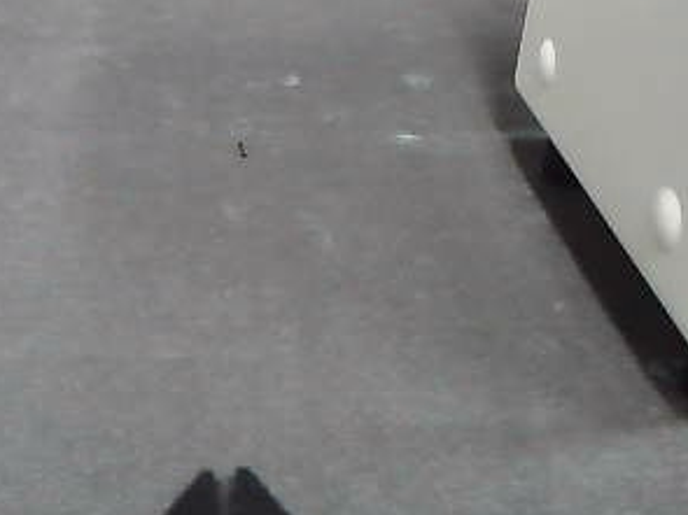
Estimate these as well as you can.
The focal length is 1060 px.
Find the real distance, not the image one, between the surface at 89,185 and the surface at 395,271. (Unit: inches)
5.4 in

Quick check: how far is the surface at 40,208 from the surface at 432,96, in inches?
8.5 in

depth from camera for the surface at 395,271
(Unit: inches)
15.7 in

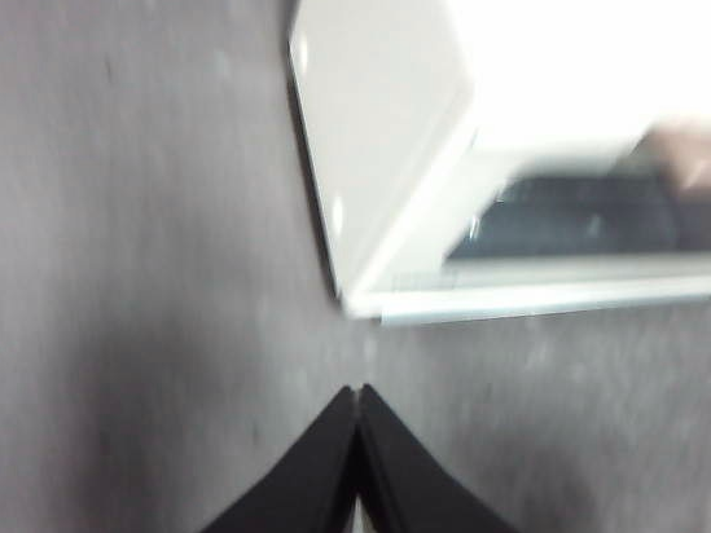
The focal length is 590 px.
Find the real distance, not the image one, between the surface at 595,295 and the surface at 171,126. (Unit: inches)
12.1 in

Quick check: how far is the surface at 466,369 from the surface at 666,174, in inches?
7.3 in

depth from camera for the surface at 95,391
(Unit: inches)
12.0 in

